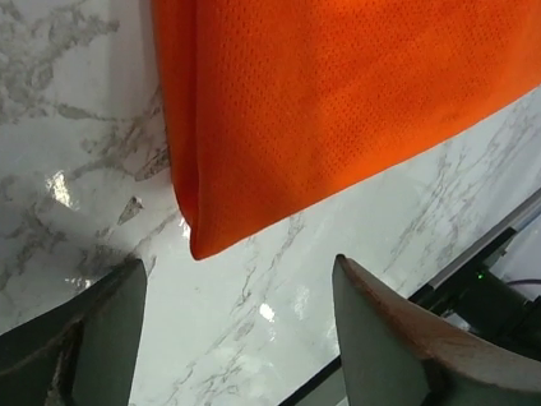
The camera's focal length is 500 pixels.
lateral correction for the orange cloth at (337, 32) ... right
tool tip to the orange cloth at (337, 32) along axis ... 0.9 in
